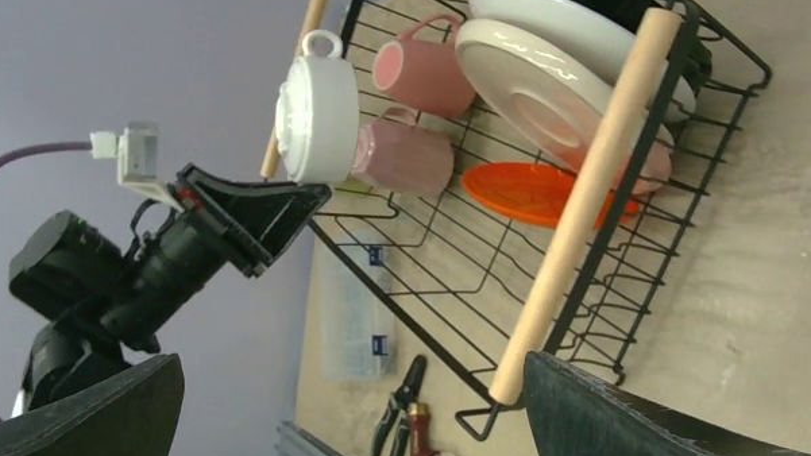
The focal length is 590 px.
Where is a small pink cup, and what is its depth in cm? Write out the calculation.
Position in the image: (416, 70)
Endpoints: (411, 27), (429, 112)
Size in pixels = sqrt((429 - 411)^2 + (112 - 27)^2) = 87 px
Actual size: about 10.2 cm
Distance = focal length * actual size / size in pixels = 590 * 10.2 / 87 = 69.2 cm
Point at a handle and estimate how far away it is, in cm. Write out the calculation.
Position in the image: (638, 80)
Endpoints: (503, 404), (667, 9)
Size in pixels = sqrt((667 - 503)^2 + (404 - 9)^2) = 428 px
Actual size: about 24.8 cm
Distance = focal length * actual size / size in pixels = 590 * 24.8 / 428 = 34.2 cm
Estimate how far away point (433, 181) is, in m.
0.699
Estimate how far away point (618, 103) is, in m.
0.327
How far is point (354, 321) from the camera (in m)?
0.823
